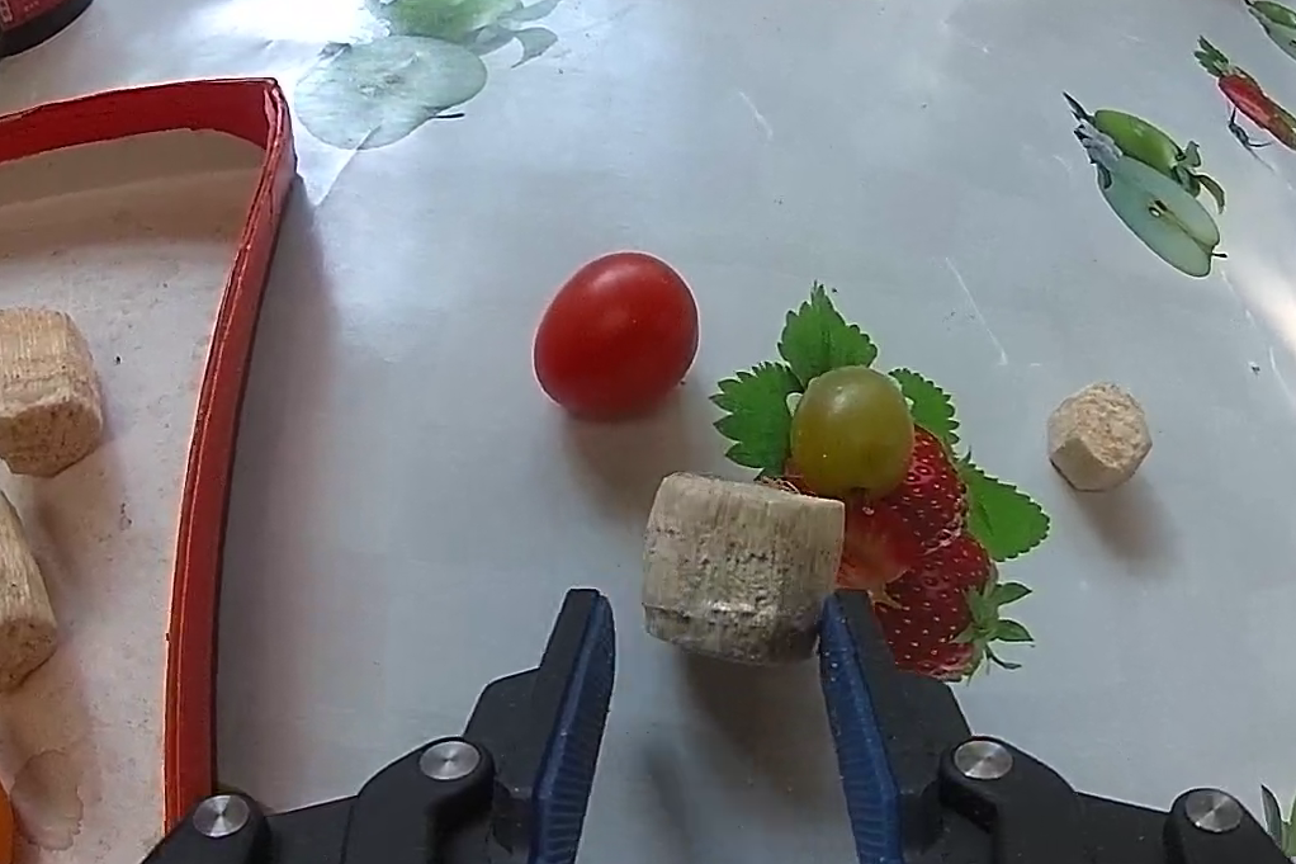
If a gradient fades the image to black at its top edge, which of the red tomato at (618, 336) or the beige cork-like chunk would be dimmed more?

The red tomato

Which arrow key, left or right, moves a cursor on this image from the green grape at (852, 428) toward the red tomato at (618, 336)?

Left

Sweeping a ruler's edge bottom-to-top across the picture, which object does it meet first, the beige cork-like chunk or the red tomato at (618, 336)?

The beige cork-like chunk

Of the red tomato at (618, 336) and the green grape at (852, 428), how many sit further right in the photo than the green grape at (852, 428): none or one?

None

